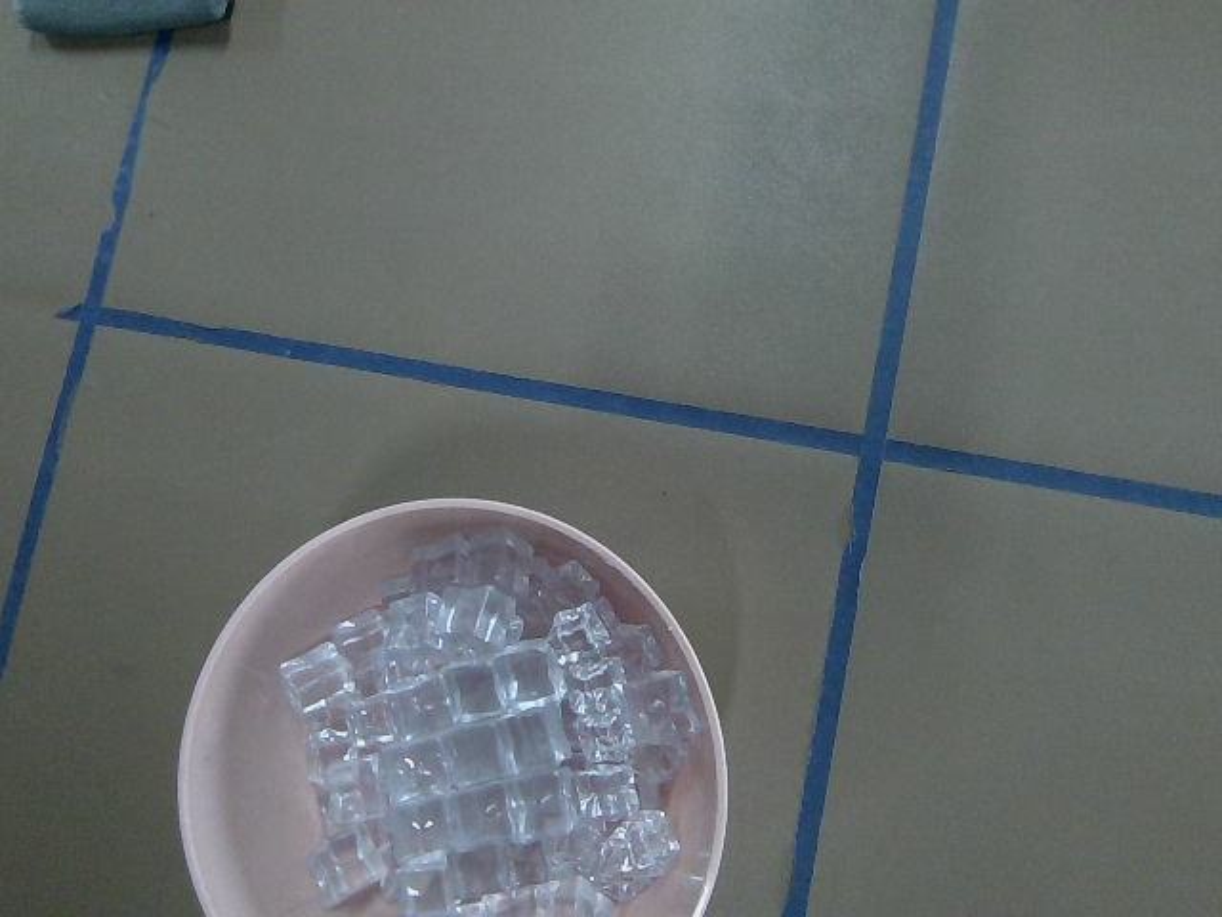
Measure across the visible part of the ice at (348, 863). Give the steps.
Actual size ≈ 3.0 cm
Edges: (316, 879), (381, 847)
Apparent size = sqrt((381 - 316)^2 + (879 - 847)^2) = 72 px
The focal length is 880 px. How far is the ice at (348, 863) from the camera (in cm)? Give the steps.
Distance from the camera = focal length * actual size / apparent size = 880 * 3.0 / 72 = 36.7 cm
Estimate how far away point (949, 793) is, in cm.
38.4
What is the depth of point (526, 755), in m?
0.350
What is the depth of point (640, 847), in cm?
34.7
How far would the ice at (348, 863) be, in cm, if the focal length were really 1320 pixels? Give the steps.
Distance from the camera = focal length * actual size / apparent size = 1320 * 3.0 / 72 = 55.0 cm
